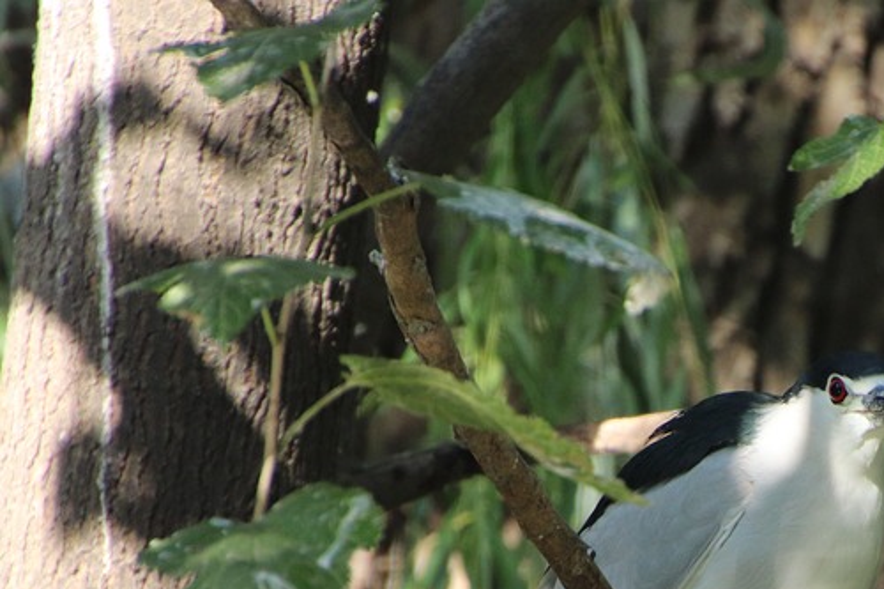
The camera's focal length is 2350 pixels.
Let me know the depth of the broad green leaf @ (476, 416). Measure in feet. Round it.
4 feet
